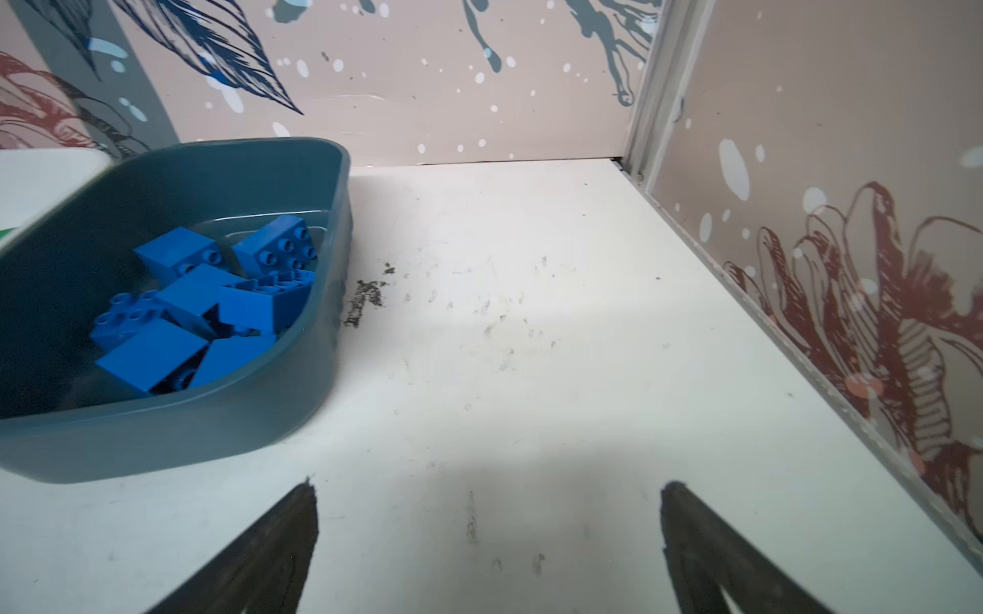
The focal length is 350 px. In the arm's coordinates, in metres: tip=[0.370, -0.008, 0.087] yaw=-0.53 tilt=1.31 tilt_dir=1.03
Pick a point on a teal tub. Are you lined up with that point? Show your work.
Teal tub: pixel (159, 435)
Where the gripper would land if it went straight down: (483, 573)
Offset right in the picture ≈ -0.127 m
Offset up in the picture ≈ 0.032 m
Picture right, in the arm's axes = (cos(yaw), sin(yaw)) = (cos(-0.53), sin(-0.53)) = (0.863, -0.506)
Picture up, in the arm's axes = (-sin(yaw), cos(yaw)) = (0.506, 0.863)
Move = offset right × picture right + offset up × picture up = -0.127 × (0.863, -0.506) + 0.032 × (0.506, 0.863) = (-0.093, 0.092) m
New position = tip + move = (0.370, -0.008) + (-0.093, 0.092) = (0.277, 0.084) m
Distance to move = √((-0.093)² + 0.092²) = 0.131 m
Lined up (within 0.02 m)? 0.131 ≥ 0.02, so no
